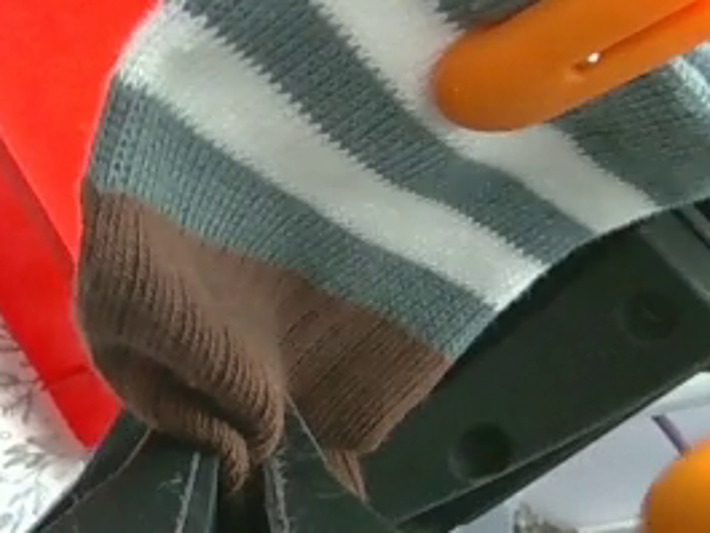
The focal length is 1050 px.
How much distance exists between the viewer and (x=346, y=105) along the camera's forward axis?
0.11 m

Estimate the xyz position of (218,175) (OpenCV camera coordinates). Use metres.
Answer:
(-0.015, -0.010, 0.113)

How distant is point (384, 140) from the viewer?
12.0 cm

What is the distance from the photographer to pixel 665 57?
109mm

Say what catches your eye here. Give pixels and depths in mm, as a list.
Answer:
- striped sock [400, 162]: 123 mm

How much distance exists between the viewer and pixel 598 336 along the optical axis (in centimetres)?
16.9

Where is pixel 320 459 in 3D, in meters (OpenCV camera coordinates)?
(-0.004, 0.021, 0.112)

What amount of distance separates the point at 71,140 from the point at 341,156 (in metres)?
0.50

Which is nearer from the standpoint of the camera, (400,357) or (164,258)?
(164,258)

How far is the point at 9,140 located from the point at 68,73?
0.18 m

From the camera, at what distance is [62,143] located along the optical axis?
0.58m

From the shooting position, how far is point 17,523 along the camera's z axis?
47.0 cm

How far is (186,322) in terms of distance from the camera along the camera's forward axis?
110 millimetres

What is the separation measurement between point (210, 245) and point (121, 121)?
19mm

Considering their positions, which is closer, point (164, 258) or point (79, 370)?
point (164, 258)

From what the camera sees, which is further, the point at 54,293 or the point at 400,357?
the point at 54,293

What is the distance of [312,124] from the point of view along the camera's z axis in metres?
0.11

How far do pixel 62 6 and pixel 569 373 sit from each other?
52.2cm
